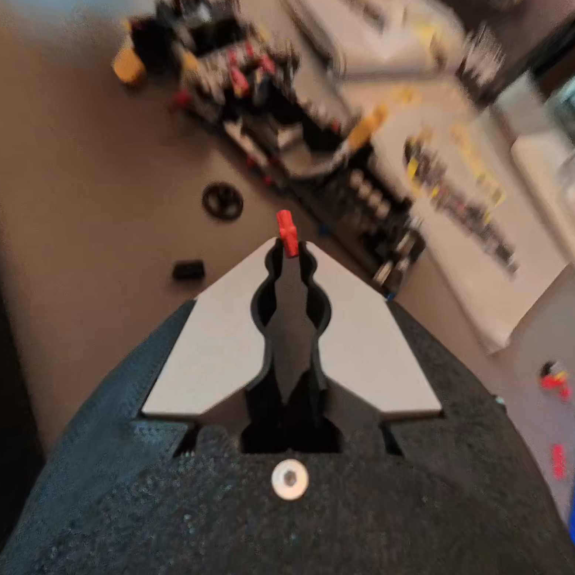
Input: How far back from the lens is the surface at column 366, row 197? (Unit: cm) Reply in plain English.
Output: From the viewpoint of this photo, the surface at column 366, row 197 is 17.6 centimeters away.
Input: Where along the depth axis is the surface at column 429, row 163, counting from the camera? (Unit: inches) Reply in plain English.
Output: The range from the camera to the surface at column 429, row 163 is 10.6 inches.
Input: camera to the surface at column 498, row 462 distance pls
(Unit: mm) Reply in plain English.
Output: The surface at column 498, row 462 is at a depth of 56 millimeters.
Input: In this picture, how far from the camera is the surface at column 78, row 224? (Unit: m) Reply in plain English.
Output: Looking through the camera, the surface at column 78, row 224 is about 0.144 meters away.
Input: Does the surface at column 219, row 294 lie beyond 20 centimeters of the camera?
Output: Nope.
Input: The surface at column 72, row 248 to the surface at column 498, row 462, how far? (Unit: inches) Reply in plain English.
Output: Measured in 3D, the distance from the surface at column 72, row 248 to the surface at column 498, row 462 is 6.7 inches.
